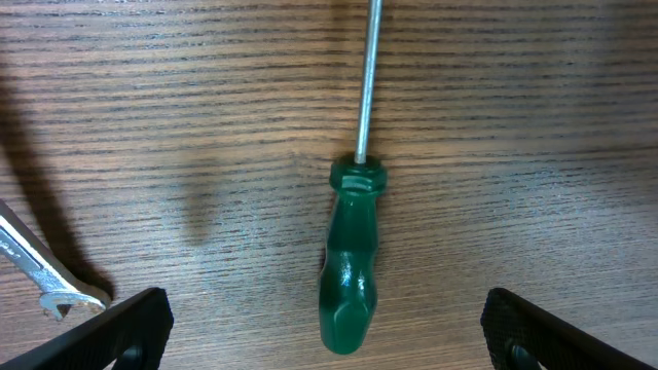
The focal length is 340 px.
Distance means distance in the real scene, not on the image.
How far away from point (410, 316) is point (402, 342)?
0.017m

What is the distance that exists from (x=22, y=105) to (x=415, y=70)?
0.103 m

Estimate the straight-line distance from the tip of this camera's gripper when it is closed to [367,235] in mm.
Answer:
23

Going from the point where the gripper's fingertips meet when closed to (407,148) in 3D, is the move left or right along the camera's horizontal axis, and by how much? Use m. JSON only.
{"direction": "right", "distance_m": 0.024}

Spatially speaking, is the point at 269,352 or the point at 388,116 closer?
the point at 388,116

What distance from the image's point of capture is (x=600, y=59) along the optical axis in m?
0.091

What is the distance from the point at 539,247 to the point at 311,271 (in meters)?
0.085

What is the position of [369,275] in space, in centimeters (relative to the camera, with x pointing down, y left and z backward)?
(2.8, -1.2, -10.3)

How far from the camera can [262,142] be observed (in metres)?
0.095

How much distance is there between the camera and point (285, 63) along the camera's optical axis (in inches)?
3.36

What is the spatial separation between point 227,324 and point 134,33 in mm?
104

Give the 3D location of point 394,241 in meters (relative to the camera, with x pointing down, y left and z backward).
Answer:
(0.019, -0.022, -0.116)

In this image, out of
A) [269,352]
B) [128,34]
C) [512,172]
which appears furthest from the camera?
[269,352]

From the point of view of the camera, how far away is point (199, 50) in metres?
0.082

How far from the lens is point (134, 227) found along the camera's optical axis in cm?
10.5

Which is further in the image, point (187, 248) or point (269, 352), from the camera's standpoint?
point (269, 352)

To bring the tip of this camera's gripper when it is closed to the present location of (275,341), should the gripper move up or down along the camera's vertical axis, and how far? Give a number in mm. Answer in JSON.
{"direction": "down", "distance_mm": 30}

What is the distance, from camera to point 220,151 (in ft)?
0.313

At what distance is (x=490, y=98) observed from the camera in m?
0.094

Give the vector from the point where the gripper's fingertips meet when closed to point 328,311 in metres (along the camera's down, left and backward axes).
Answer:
(0.006, 0.000, -0.011)

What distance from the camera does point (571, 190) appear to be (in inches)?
4.39

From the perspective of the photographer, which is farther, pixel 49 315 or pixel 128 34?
pixel 49 315

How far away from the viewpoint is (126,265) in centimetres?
11.2

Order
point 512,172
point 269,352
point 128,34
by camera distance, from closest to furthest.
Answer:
point 128,34
point 512,172
point 269,352

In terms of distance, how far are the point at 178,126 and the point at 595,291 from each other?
17.0 centimetres

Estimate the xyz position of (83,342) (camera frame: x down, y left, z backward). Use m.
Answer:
(0.030, 0.048, -0.064)
